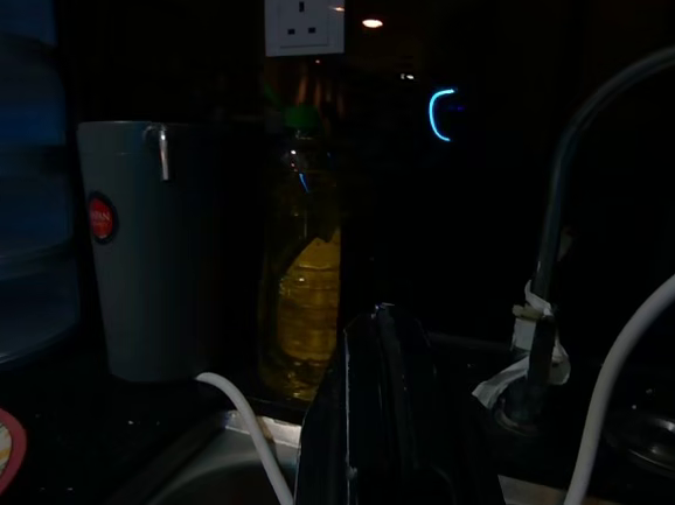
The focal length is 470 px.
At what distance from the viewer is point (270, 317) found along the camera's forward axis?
451 mm

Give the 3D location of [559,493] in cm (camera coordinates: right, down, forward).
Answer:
(16.6, 18.0, 34.3)

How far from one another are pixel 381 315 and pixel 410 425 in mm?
30

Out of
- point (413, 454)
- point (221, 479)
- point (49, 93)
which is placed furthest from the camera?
point (49, 93)

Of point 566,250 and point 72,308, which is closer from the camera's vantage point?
point 566,250

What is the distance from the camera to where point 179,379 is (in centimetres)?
43.7

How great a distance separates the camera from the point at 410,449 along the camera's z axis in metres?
0.07

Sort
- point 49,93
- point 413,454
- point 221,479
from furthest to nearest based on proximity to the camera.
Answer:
point 49,93
point 221,479
point 413,454

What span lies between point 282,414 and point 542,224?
27.5 cm

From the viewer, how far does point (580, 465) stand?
321 millimetres

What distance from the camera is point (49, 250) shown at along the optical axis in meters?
0.47

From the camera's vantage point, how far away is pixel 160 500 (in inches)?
13.59

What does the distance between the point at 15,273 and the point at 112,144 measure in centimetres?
17.0

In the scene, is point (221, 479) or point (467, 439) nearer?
point (467, 439)

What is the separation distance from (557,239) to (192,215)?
303 millimetres

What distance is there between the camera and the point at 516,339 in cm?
37.0

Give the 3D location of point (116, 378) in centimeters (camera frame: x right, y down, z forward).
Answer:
(-21.2, 12.1, 44.4)

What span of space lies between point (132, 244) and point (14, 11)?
28.1 centimetres

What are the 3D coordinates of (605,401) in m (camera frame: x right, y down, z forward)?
(0.182, 0.101, 0.312)

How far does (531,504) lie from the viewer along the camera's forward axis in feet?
1.13

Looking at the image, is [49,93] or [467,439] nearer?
[467,439]

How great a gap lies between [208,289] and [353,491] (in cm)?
40.0

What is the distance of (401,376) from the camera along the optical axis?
7.7 cm
